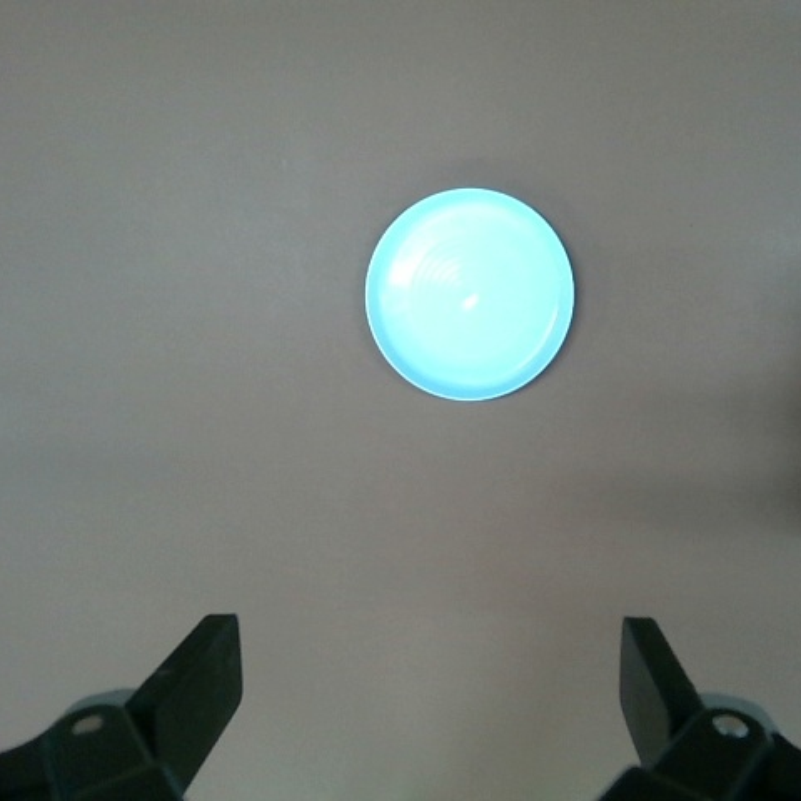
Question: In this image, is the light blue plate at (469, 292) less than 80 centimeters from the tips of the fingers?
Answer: yes

